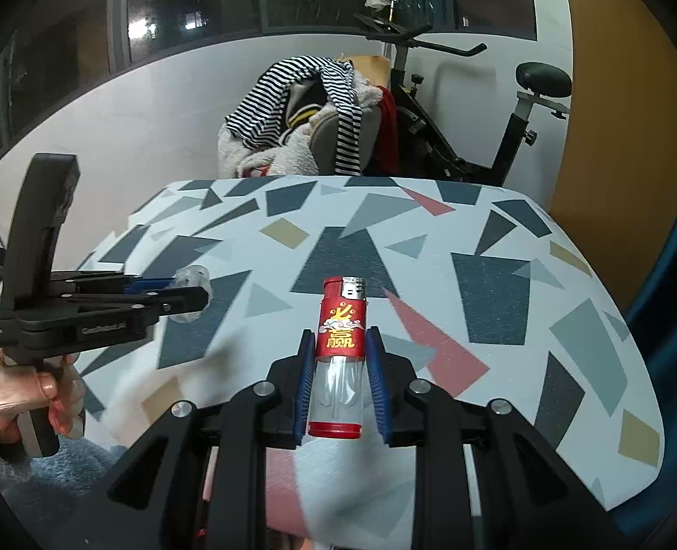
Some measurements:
From the camera, how far is the spot at column 357, row 206?
Answer:
Approx. 44.2cm.
what is distance of the spot at column 398, row 337 to the camera
Answer:
Approx. 23.9cm.
Which sits further from the lens, the spot at column 235, row 293 or the spot at column 235, row 211?
Answer:
The spot at column 235, row 211.
The spot at column 413, row 269 is how far from the camera?
Answer:
Approx. 30.9cm.
